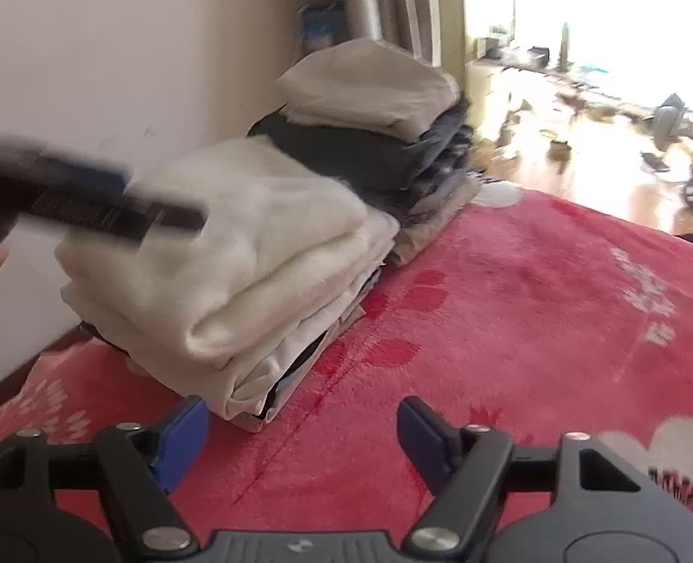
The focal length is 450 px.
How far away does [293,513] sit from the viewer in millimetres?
318

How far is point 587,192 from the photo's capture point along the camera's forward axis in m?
1.826

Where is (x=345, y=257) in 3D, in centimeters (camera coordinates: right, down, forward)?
(-0.1, -2.1, 40.0)

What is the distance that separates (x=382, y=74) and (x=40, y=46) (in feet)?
2.836

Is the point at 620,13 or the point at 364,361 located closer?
the point at 364,361

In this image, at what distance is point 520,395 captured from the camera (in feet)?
1.322

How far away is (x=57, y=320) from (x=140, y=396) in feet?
3.052

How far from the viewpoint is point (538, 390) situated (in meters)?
0.405

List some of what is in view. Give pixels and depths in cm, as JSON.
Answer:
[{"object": "white garment", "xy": [244, 241], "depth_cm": 34.3}]

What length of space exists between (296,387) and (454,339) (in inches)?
6.73

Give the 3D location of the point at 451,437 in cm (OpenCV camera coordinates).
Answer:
(2.5, 3.6, 10.1)

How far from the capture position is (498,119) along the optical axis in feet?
7.098

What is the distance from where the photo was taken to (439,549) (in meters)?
0.055

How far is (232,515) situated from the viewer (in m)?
0.314

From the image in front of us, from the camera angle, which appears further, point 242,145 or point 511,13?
point 511,13

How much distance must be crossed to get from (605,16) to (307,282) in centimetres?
303.4

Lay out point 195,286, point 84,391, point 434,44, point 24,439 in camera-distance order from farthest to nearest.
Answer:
1. point 434,44
2. point 84,391
3. point 195,286
4. point 24,439

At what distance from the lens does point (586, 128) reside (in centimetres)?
237.2
